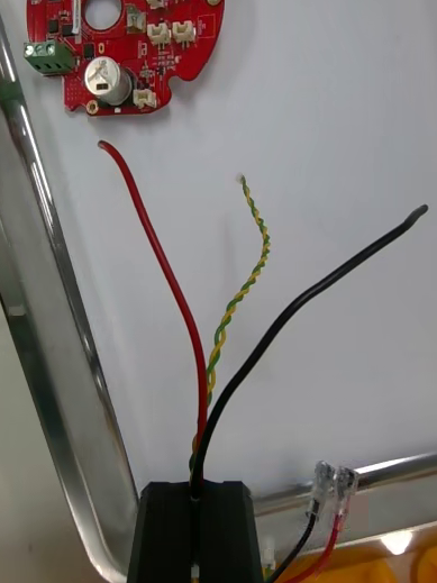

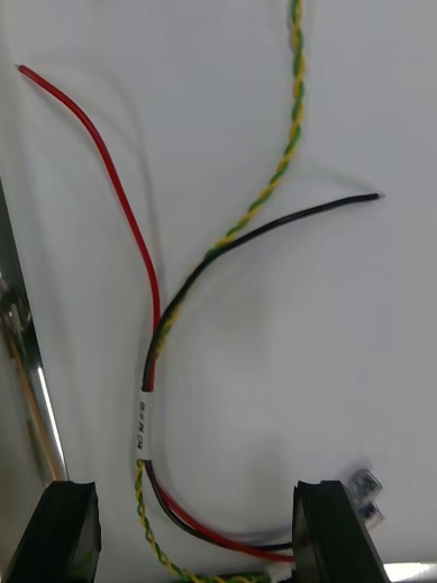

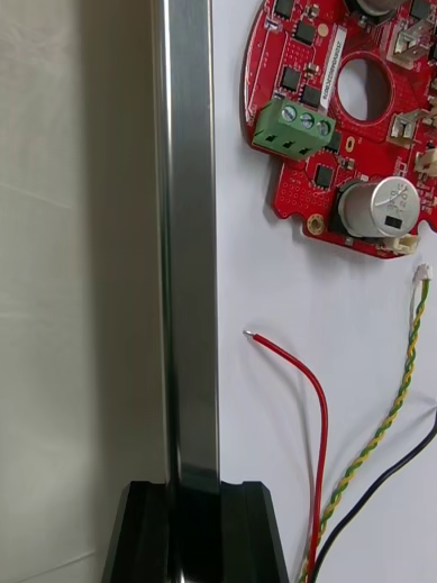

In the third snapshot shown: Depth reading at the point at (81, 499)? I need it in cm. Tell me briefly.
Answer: 15.1 cm.
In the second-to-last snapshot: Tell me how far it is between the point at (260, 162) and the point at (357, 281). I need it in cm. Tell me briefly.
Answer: My estimate is 4.3 cm.
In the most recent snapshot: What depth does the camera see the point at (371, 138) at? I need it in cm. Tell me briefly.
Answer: Its depth is about 18.3 cm.
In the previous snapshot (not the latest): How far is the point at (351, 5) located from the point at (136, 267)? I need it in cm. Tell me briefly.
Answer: My estimate is 8.4 cm.
